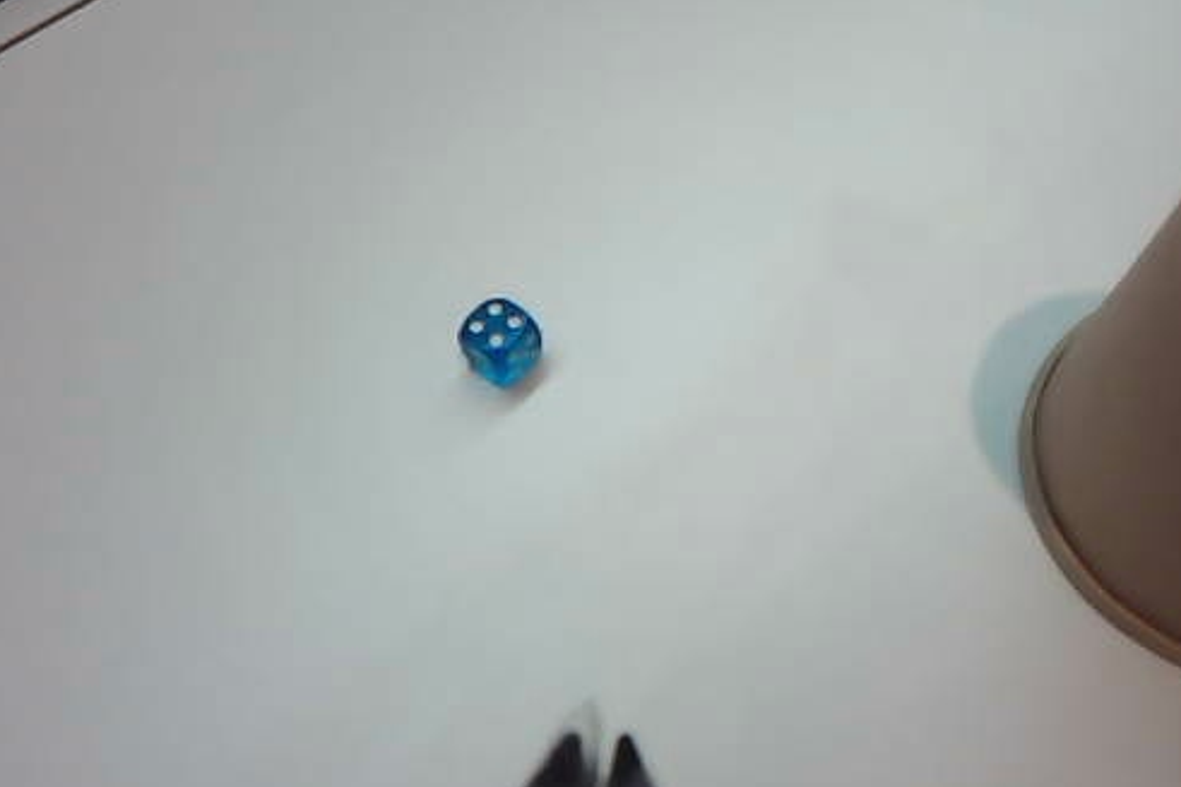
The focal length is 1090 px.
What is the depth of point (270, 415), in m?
0.205
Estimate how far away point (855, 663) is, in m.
0.179
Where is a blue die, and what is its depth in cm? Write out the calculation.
Position in the image: (499, 333)
Endpoints: (471, 312), (527, 369)
Size in the image = sqrt((527 - 471)^2 + (369 - 312)^2) = 80 px
True size: about 1.5 cm
Distance = focal length * true size / size in the image = 1090 * 1.5 / 80 = 20.4 cm
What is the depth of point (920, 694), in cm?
17.7
